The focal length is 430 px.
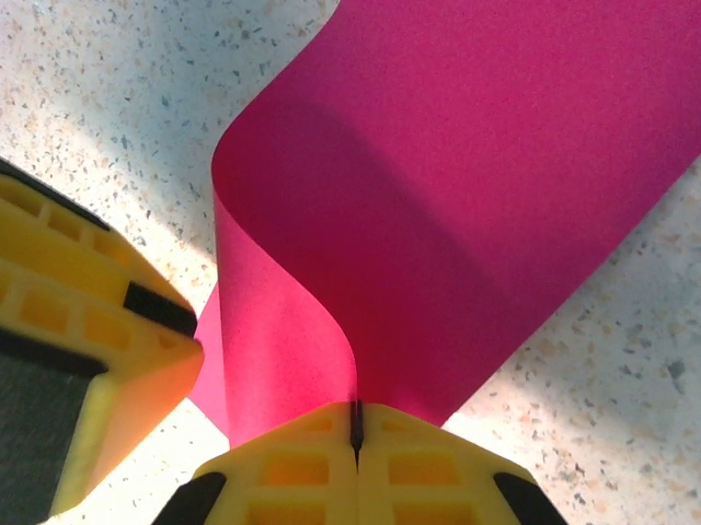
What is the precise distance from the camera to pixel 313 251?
0.13 meters

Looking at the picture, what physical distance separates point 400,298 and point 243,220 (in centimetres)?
5.8

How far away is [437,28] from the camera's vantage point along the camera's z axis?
107 millimetres

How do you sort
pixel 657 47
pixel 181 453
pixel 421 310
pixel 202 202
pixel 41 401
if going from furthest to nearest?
1. pixel 181 453
2. pixel 202 202
3. pixel 421 310
4. pixel 657 47
5. pixel 41 401

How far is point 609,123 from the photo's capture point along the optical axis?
95 mm

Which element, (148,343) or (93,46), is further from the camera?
(93,46)

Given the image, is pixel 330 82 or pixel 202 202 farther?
pixel 202 202

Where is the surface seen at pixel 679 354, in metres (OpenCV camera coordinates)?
(0.074, 0.020, 0.096)

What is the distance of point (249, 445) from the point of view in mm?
70

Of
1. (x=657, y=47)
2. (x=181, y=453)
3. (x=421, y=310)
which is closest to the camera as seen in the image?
(x=657, y=47)

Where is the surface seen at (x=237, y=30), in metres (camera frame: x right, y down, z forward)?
(-0.037, -0.075, 0.135)

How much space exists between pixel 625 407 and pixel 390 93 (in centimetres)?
9.9

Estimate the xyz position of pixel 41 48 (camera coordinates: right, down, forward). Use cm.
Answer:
(-13.1, -9.2, 17.9)

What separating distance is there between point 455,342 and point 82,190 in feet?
0.54

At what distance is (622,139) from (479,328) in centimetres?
5.5

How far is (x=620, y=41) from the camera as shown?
0.09m

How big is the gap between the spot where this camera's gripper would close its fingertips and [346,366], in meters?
0.02

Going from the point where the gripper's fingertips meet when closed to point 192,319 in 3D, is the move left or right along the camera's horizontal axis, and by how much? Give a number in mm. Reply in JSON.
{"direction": "left", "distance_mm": 46}

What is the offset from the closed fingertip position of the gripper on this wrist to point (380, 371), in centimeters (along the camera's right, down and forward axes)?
(0.7, -0.5, 3.1)

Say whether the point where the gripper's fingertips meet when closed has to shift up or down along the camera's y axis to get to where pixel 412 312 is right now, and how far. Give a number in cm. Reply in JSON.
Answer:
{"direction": "up", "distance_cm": 2.2}

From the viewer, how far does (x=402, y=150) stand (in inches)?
4.54

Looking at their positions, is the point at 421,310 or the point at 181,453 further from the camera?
the point at 181,453

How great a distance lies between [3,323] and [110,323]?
0.074 ft

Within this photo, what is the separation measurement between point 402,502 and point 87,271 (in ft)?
0.29

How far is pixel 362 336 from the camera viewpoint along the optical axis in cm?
12.5

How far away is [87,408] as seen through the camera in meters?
0.07

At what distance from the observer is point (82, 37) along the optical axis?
0.549 ft
